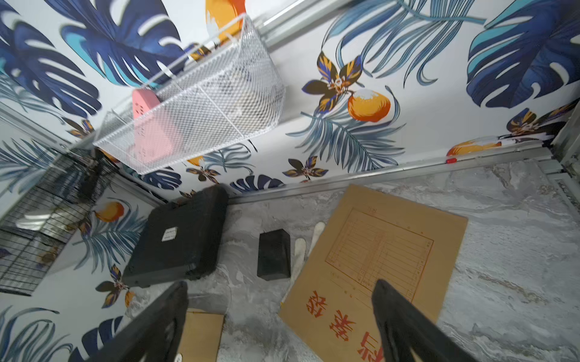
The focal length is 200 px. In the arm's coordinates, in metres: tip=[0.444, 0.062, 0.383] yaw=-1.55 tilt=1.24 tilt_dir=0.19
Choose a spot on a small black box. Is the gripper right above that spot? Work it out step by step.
Small black box: at (275, 240)
Where the gripper would land: (379, 352)
Gap right in the picture ≈ -0.184 m
Gap up in the picture ≈ 0.207 m
Picture right, in the arm's axes = (cos(yaw), sin(yaw)) = (cos(-1.55), sin(-1.55)) = (0.021, -1.000)
Picture up, in the arm's axes = (-sin(yaw), cos(yaw)) = (1.000, 0.021)
Move = gap right · picture right + gap up · picture up = -0.184 · (0.021, -1.000) + 0.207 · (1.000, 0.021) = (0.203, 0.188) m
New position = tip + move = (0.444, 0.062) + (0.203, 0.188) = (0.647, 0.250) m
Length of the move = √(0.203² + 0.188²) = 0.277 m
Lined up (within 0.02 m)? 0.277 ≥ 0.02, so no
